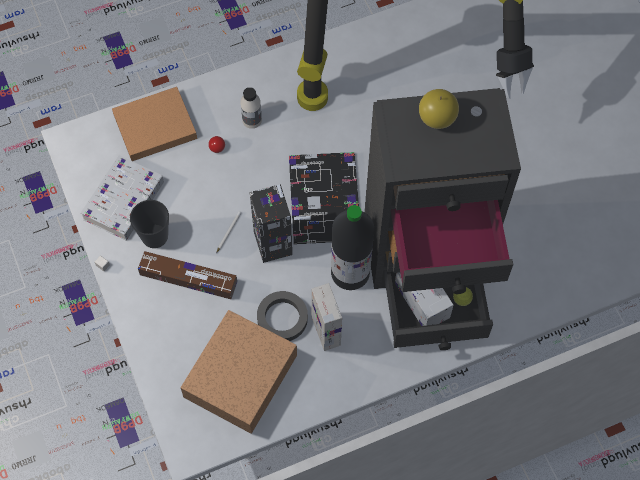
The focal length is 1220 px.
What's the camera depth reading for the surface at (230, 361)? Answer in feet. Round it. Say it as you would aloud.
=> Eight feet.
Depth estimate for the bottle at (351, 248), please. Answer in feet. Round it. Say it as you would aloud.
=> Eight feet.
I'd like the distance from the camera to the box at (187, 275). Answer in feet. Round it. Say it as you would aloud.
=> Nine feet.
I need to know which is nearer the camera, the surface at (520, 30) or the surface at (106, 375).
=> The surface at (520, 30).
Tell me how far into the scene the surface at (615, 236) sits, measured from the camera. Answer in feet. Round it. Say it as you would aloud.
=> Nine feet.
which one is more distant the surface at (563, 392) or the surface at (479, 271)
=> The surface at (563, 392).
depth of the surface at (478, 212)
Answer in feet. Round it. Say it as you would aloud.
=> Eight feet.
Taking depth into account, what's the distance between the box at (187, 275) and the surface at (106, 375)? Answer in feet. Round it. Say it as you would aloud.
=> Three feet.
